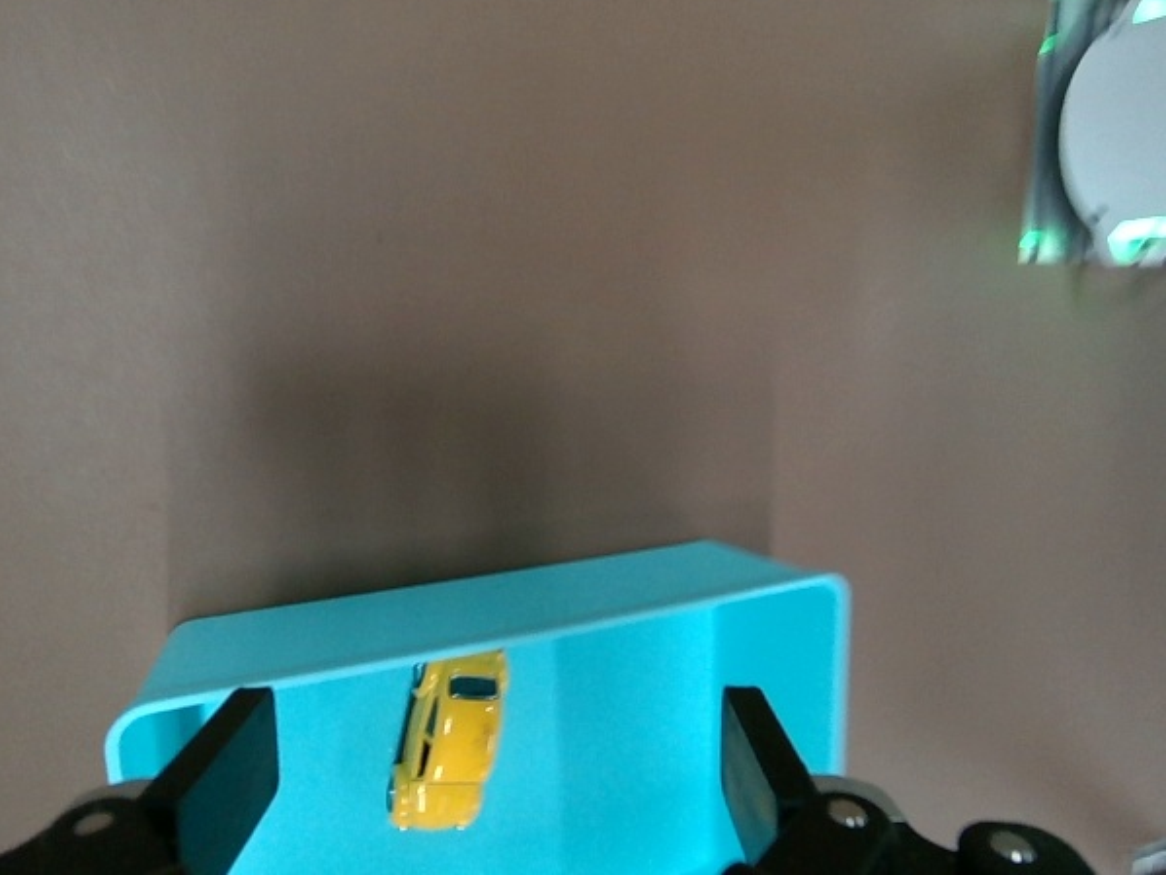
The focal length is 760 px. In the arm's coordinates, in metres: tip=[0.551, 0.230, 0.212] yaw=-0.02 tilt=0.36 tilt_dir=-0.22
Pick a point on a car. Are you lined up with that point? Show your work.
Car: at (451, 743)
Where the gripper would land: (371, 479)
Gap right in the picture ≈ 0.021 m
Gap up in the picture ≈ -0.110 m
Picture right, in the arm's axes = (cos(yaw), sin(yaw)) = (cos(-0.02), sin(-0.02)) = (1.000, -0.020)
Picture up, in the arm's axes = (-sin(yaw), cos(yaw)) = (0.020, 1.000)
Move = gap right × picture right + gap up × picture up = 0.021 × (1.000, -0.020) + (-0.110) × (0.020, 1.000) = (0.019, -0.110) m
Target = tip + move = (0.551, 0.230) + (0.019, -0.110) = (0.570, 0.120) m
Distance to move = √(0.019² + (-0.110)²) = 0.112 m
Lined up (within 0.02 m)? 0.112 ≥ 0.02, so no
